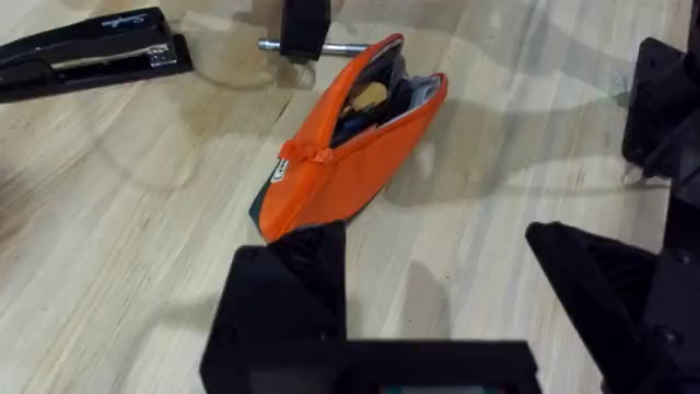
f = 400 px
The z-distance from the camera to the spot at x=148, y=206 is 37 cm.
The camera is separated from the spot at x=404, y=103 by 41 cm.
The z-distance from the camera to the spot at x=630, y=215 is 46 cm.
